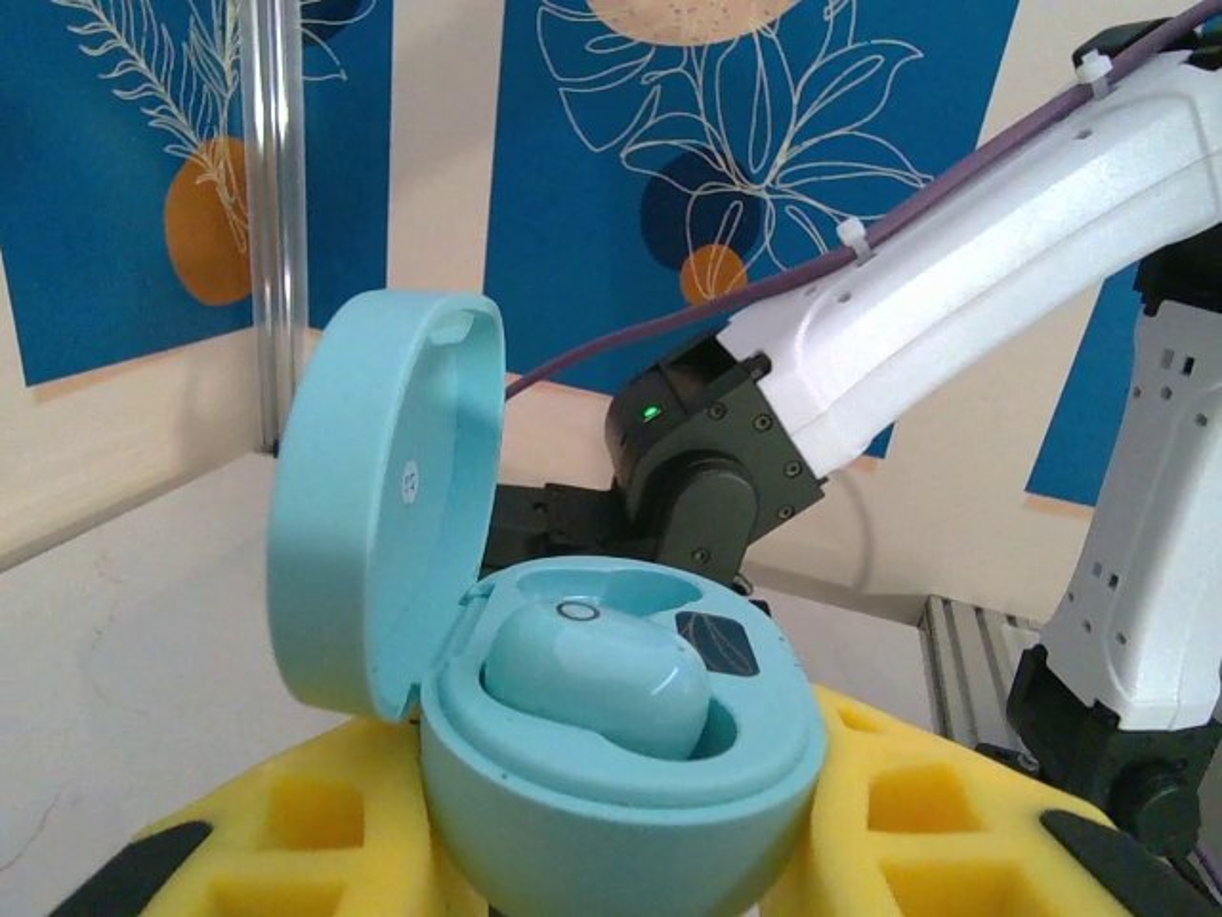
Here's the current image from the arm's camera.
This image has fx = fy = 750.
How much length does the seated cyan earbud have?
approximately 2.0cm
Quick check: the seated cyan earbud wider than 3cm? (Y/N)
N
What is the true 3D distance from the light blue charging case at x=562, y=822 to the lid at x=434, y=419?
approximately 4.7cm
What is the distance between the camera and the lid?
approximately 8.7cm
